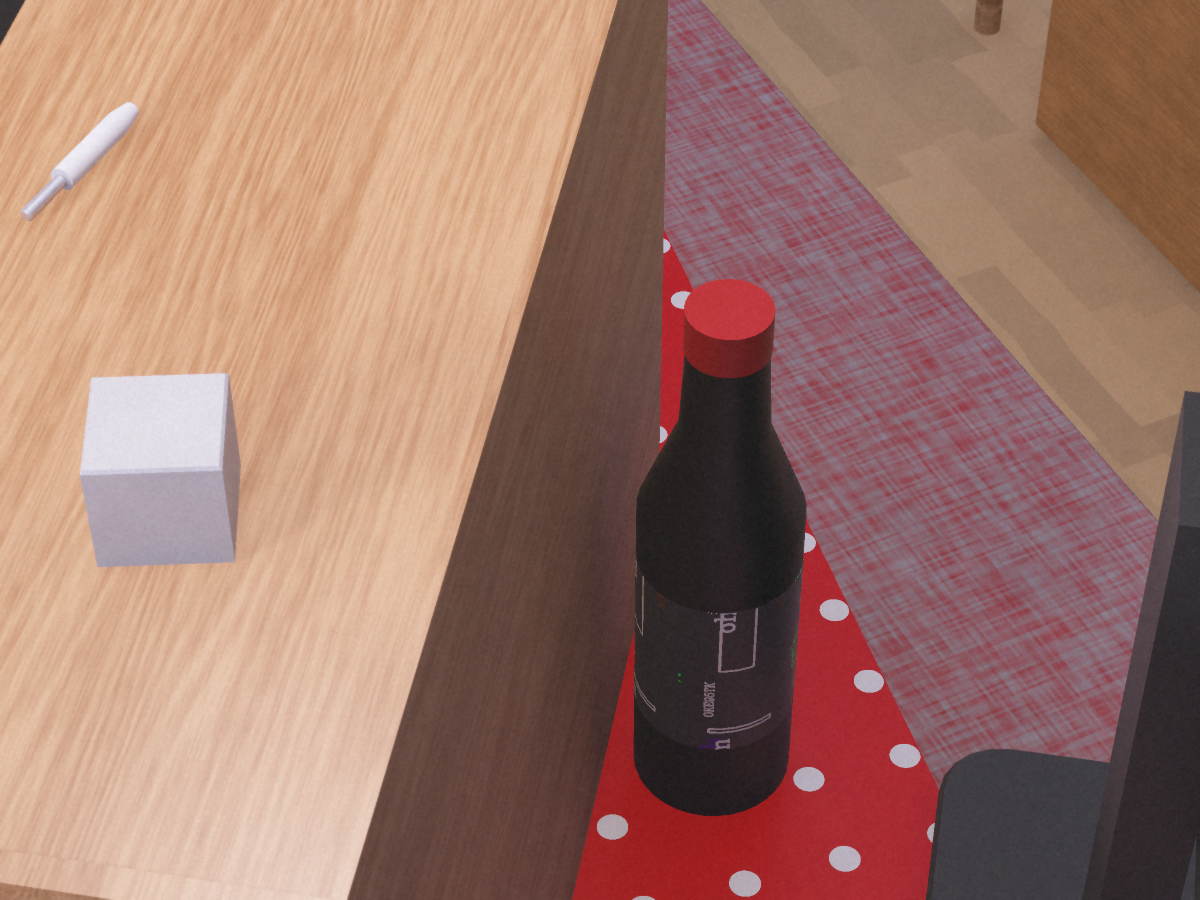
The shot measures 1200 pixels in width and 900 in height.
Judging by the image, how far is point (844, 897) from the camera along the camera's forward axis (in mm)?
1031

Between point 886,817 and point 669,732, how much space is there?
0.307 ft

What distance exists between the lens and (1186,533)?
30.72 inches

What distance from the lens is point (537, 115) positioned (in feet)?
2.668

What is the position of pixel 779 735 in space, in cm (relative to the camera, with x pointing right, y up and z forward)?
(6.7, -10.7, 104.3)

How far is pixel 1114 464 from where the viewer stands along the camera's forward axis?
8.258 ft

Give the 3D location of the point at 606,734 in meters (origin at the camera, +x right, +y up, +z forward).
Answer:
(0.002, -0.109, 1.073)

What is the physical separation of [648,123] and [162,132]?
214 mm

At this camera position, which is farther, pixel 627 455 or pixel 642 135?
pixel 627 455

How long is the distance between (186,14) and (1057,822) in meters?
0.446

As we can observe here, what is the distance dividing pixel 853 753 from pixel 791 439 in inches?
6.91

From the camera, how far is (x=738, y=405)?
92.6cm

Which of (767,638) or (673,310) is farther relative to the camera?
(673,310)

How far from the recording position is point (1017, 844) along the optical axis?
1.035m

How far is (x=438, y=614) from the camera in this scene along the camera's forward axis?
683mm

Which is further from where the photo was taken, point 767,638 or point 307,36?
point 767,638

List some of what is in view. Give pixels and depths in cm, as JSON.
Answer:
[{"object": "bottle", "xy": [718, 571], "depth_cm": 96.1}]

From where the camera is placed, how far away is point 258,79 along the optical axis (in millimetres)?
825
